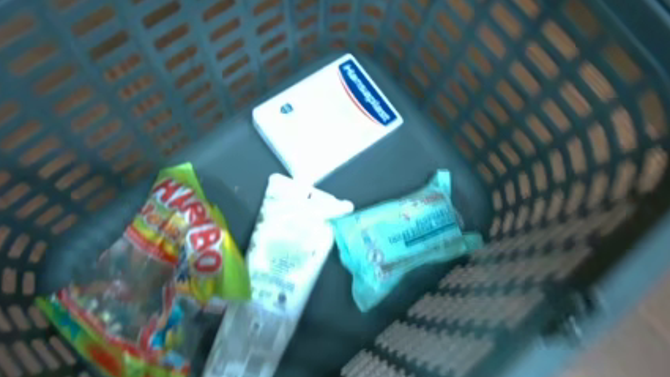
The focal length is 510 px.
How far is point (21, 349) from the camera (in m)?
0.34
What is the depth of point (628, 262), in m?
0.18
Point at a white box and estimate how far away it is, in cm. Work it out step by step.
Location: (322, 120)
Endpoints: (274, 153), (375, 84)
Apparent span = √((375 − 274)² + (153 − 84)²) = 122 px
True span ≈ 11.0 cm
Distance = focal length × true span / apparent span = 510 × 11.0 / 122 = 46.0 cm
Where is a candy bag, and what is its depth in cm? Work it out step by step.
Location: (396, 237)
Endpoints: (346, 267), (456, 213)
Apparent span = √((456 − 346)² + (267 − 213)²) = 123 px
True span ≈ 10.5 cm
Distance = focal length × true span / apparent span = 510 × 10.5 / 123 = 43.5 cm
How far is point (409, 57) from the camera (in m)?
0.43
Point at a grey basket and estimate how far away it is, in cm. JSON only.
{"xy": [78, 65], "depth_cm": 27.8}
